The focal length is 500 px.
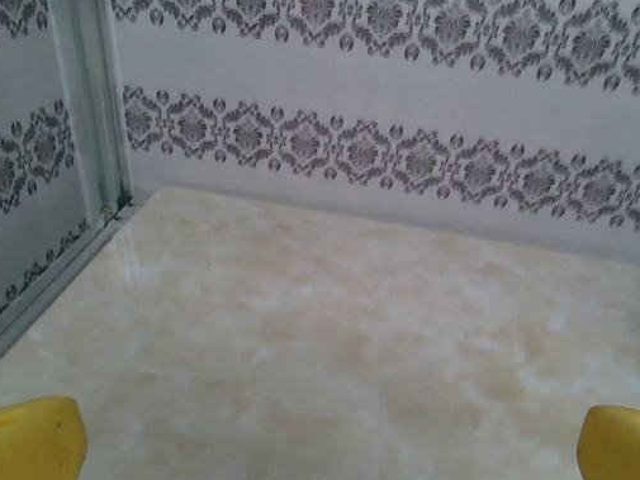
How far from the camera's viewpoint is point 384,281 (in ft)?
1.494

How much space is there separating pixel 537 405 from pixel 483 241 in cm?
20.9

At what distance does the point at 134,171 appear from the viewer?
0.565 meters

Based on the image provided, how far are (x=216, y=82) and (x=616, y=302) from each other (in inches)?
17.24

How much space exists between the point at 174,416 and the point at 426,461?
16.4 cm

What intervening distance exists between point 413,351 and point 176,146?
1.087ft

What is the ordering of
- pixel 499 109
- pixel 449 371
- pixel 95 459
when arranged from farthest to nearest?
1. pixel 499 109
2. pixel 449 371
3. pixel 95 459

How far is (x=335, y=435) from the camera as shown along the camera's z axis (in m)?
0.320

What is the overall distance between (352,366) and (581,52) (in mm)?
328

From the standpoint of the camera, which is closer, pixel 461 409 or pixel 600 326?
pixel 461 409

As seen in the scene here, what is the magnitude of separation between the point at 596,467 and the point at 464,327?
335 mm

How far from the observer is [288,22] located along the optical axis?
1.475 feet

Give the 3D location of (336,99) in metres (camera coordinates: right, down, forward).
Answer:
(0.016, -0.136, 0.482)

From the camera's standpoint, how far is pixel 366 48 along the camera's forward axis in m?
0.451

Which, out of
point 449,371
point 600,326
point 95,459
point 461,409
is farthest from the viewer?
point 600,326

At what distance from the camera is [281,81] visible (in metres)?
0.481

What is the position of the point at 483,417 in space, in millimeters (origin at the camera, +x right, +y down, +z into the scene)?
(113, 123, 341)

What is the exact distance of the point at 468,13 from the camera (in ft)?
1.379

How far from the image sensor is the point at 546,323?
1.402 feet

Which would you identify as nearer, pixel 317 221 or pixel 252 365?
pixel 252 365

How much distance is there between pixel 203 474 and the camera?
291 mm

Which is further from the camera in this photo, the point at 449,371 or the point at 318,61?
the point at 318,61

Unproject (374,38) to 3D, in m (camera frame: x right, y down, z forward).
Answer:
(0.049, -0.180, 0.445)
